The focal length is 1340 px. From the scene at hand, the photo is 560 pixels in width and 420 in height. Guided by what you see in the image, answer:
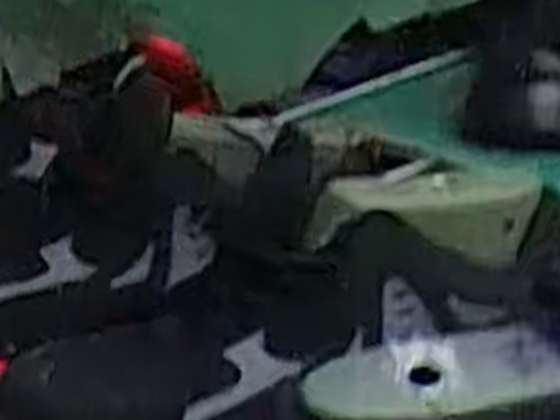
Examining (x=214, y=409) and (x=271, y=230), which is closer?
(x=214, y=409)

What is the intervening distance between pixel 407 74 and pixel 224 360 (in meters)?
0.61

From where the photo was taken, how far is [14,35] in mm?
901

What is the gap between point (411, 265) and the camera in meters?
0.64

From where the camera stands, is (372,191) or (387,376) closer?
(387,376)

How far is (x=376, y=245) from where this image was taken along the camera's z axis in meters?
0.65

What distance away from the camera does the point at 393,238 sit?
2.103 ft

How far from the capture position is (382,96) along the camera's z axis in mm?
1191

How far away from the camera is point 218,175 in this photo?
2.386ft

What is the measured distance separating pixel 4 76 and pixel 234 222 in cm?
27.8

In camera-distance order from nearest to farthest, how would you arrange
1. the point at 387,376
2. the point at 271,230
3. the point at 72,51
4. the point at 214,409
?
the point at 387,376, the point at 214,409, the point at 271,230, the point at 72,51

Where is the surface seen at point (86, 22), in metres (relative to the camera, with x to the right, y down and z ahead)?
(-0.134, -0.131, 0.920)

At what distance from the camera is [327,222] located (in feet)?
2.16

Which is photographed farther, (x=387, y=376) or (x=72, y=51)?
(x=72, y=51)

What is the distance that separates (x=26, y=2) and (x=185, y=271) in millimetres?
243

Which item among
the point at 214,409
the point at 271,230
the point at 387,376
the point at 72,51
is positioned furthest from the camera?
the point at 72,51

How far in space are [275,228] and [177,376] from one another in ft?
0.32

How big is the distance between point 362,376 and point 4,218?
40.6cm

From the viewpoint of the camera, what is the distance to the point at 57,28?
91.4 cm

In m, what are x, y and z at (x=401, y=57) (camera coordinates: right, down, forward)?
(0.104, -0.132, 1.172)

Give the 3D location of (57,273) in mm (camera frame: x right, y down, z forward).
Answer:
(-125, 36, 748)

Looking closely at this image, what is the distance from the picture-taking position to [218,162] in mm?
721

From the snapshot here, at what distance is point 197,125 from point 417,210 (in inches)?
5.83
